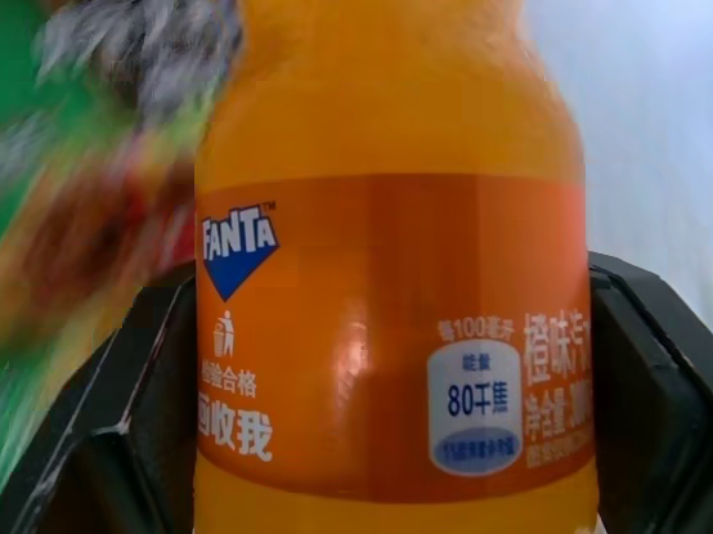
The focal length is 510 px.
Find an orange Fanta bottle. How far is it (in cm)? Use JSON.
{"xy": [390, 238], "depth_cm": 5.9}
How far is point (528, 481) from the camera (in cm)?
5.9
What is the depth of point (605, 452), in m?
0.069
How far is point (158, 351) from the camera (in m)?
0.065
